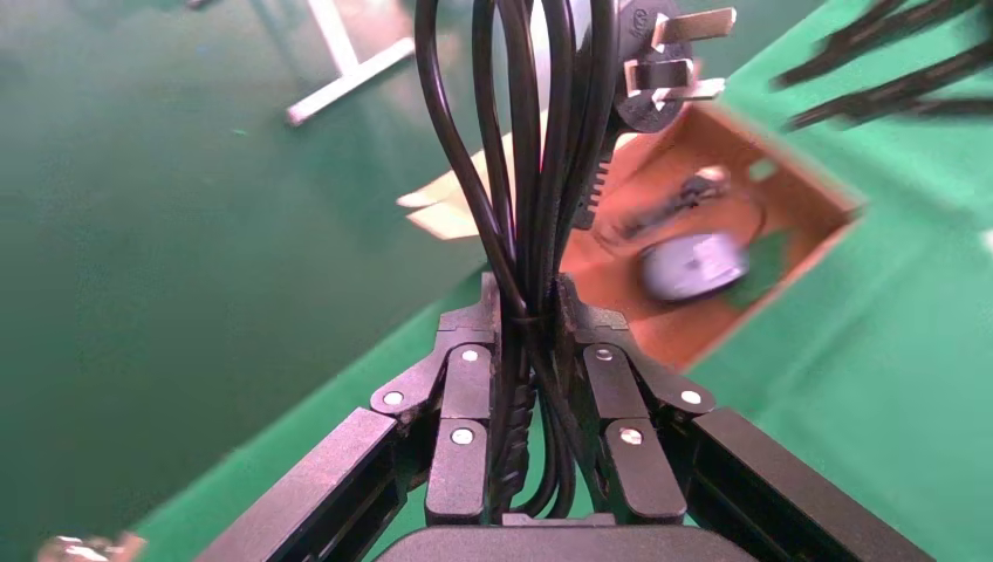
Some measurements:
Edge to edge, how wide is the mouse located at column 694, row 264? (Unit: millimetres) About 56 millimetres.
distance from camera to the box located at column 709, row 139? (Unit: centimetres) About 51.8 centimetres.
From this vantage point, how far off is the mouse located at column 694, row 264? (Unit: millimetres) About 448 millimetres.
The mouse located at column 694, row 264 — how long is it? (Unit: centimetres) About 9.4 centimetres.
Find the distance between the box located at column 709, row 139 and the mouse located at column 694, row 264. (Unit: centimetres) About 15.4 centimetres.
